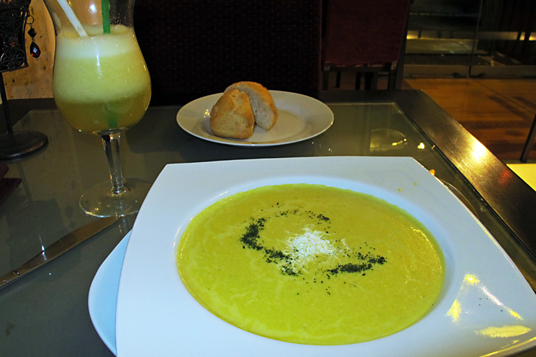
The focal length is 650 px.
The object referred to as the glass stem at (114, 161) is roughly 2 in long.
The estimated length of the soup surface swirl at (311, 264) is 8 in.
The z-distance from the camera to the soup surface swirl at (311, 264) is 19 in.
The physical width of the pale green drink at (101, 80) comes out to 3 in.
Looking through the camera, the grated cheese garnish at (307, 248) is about 20 in away.
